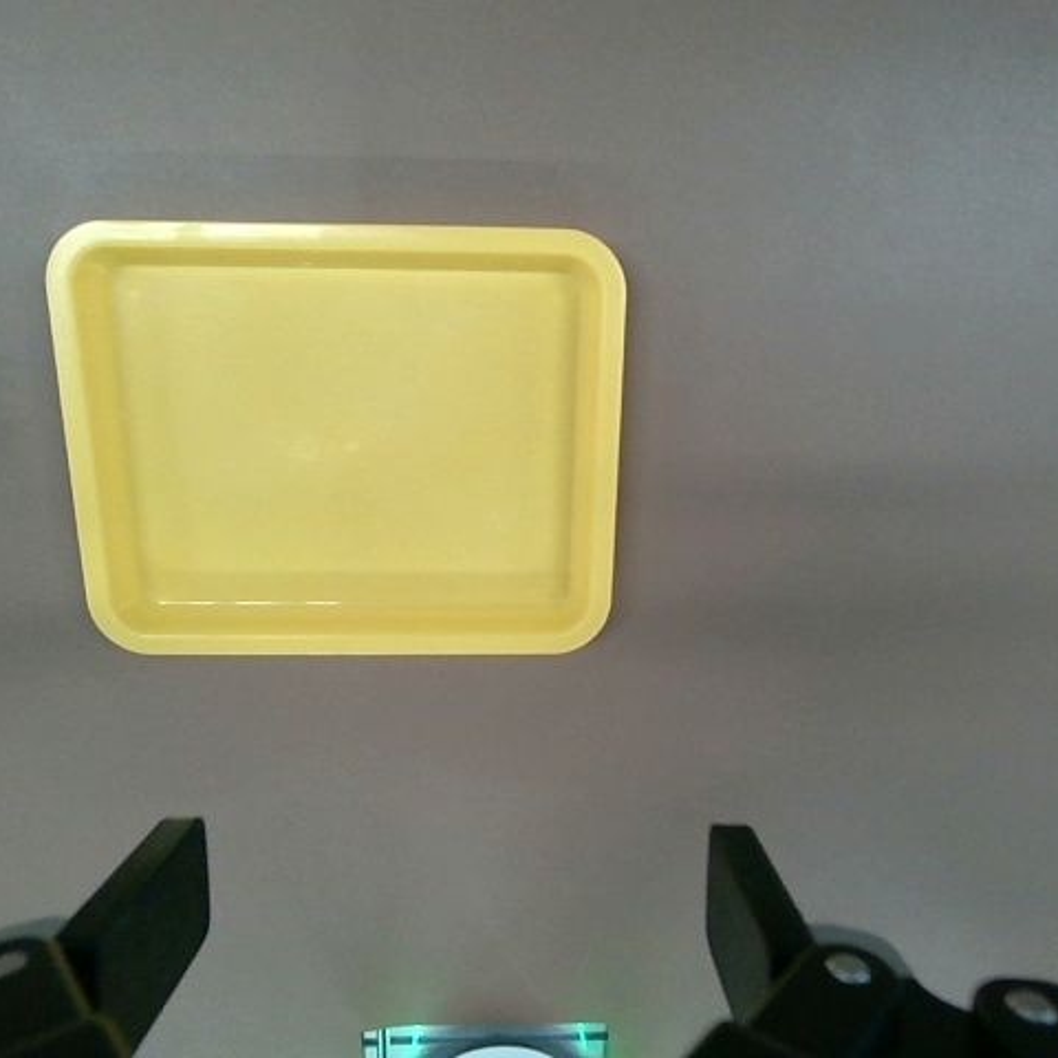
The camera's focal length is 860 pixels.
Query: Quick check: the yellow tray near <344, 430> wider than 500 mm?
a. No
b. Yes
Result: a
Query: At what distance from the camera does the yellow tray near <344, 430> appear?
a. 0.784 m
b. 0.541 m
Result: b
